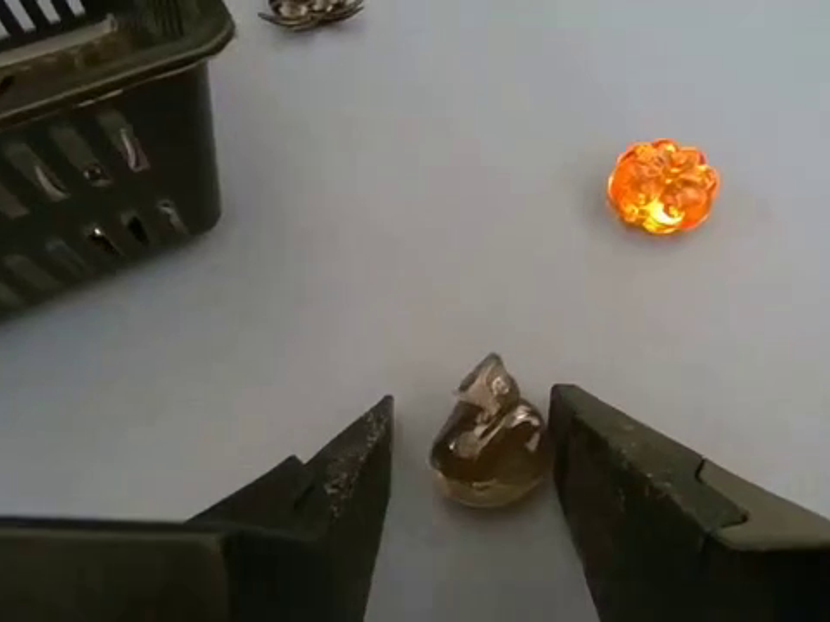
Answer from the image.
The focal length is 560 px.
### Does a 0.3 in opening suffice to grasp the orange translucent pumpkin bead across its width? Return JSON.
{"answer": false}

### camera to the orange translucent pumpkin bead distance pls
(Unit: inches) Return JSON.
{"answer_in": 4.7}

